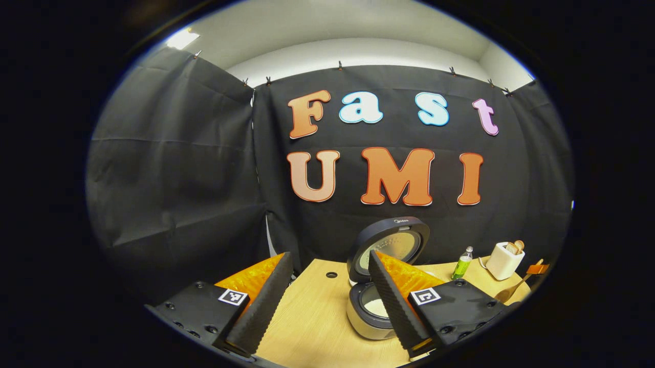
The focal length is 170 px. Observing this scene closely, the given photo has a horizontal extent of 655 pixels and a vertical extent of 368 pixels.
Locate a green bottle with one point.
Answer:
(463, 263)

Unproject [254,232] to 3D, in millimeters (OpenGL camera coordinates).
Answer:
(-474, -341, -965)

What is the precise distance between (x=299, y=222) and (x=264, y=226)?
0.268 meters

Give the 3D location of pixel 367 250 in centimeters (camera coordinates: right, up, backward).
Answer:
(10.6, -18.7, -39.0)

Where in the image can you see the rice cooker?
(369, 312)

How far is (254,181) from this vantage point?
1038mm

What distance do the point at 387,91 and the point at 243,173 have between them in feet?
3.389

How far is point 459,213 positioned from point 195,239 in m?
1.332

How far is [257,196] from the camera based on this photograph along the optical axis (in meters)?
1.048

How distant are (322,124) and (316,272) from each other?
0.936 m

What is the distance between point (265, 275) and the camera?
0.330 ft

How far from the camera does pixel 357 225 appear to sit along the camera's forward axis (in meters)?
0.856

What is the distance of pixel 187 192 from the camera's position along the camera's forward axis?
0.553 meters

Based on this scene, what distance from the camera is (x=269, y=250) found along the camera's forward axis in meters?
1.096

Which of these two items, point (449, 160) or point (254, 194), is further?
point (254, 194)

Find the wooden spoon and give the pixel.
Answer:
[511, 290]

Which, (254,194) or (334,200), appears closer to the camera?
(334,200)

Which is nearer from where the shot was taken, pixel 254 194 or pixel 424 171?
pixel 424 171

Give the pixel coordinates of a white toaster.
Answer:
(503, 259)

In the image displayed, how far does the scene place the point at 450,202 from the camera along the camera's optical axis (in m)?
0.672

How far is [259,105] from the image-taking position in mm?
1003
